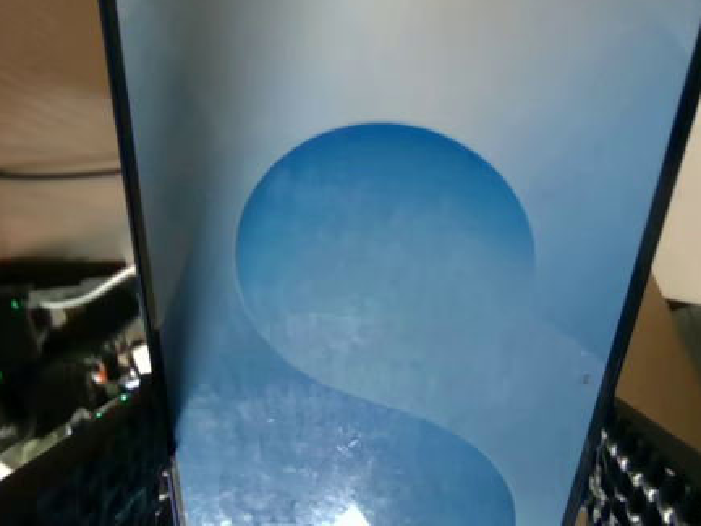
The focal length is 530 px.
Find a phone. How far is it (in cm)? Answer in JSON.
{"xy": [403, 107], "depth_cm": 6.8}
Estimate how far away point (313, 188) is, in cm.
7.2
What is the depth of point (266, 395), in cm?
8.5
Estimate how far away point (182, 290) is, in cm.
7.9
